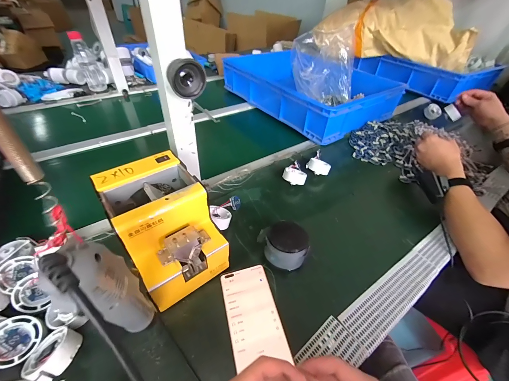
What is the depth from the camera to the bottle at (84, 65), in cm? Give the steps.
Edges: (72, 30), (102, 92)
Actual size across the view: about 26.5 cm
Apparent size = sqrt((102 - 72)^2 + (92 - 30)^2) = 69 px
Focal length: about 230 px
Depth = focal length * actual size / apparent size = 230 * 26.5 / 69 = 88.3 cm
